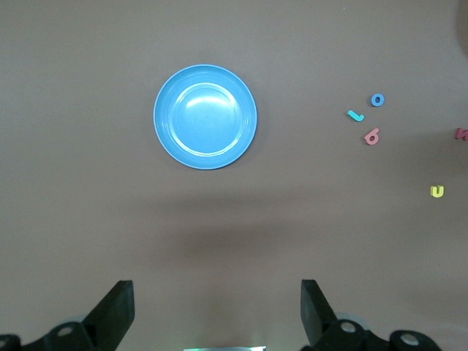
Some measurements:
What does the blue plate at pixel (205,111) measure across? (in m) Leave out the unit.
0.20
